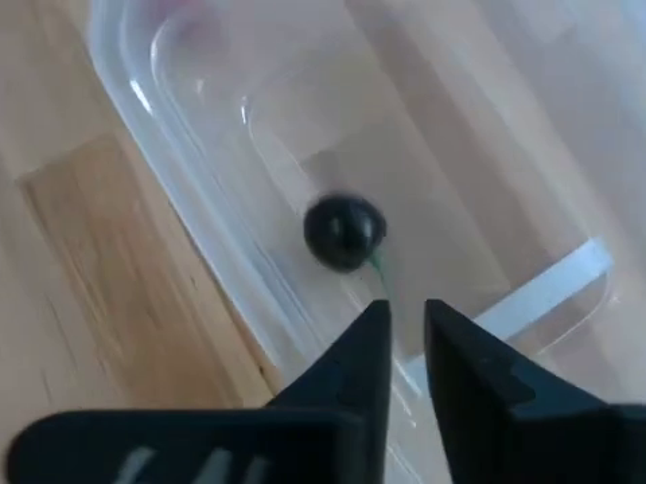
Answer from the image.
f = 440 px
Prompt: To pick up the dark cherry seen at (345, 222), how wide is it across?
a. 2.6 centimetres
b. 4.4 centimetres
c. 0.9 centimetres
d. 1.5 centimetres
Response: a.

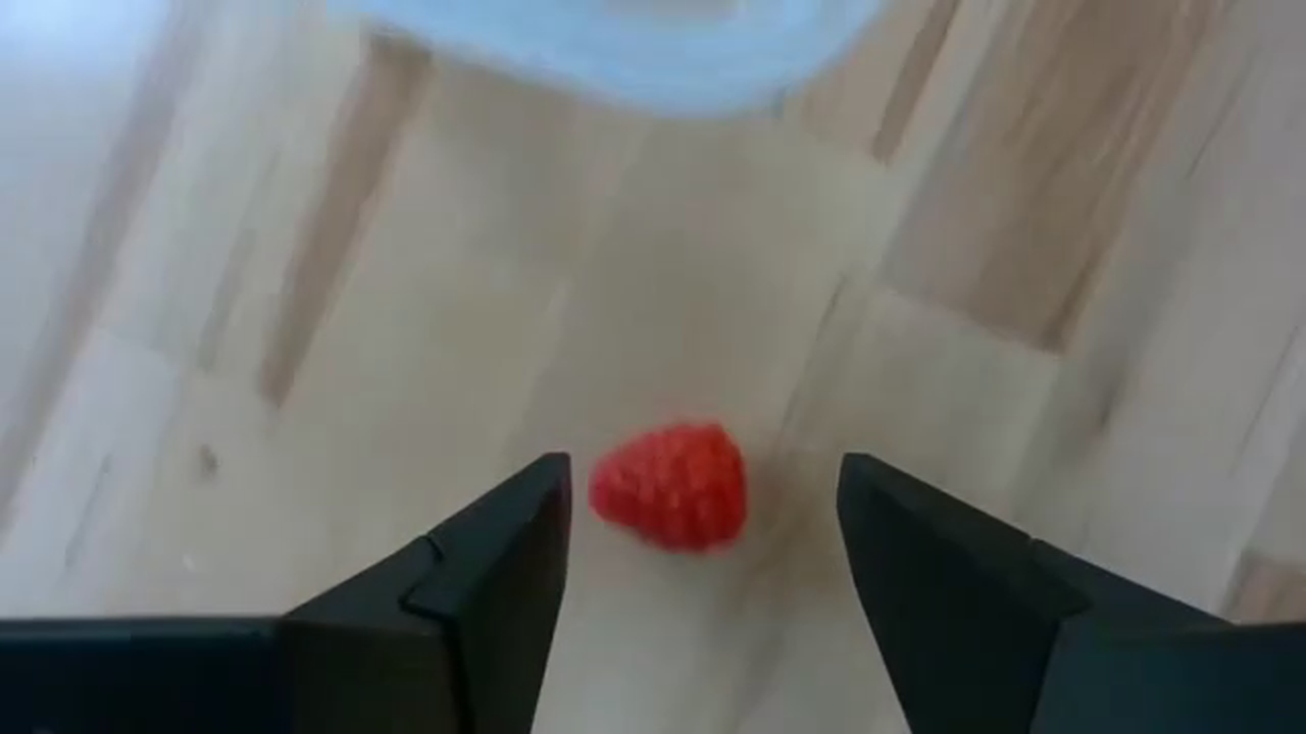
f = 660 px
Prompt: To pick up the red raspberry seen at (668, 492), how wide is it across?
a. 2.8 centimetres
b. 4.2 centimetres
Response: a.

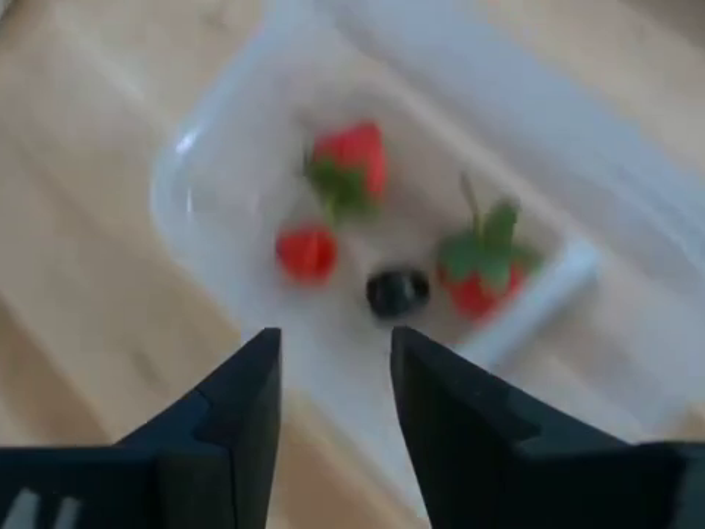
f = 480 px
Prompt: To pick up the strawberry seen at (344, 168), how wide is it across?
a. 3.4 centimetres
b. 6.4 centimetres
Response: a.

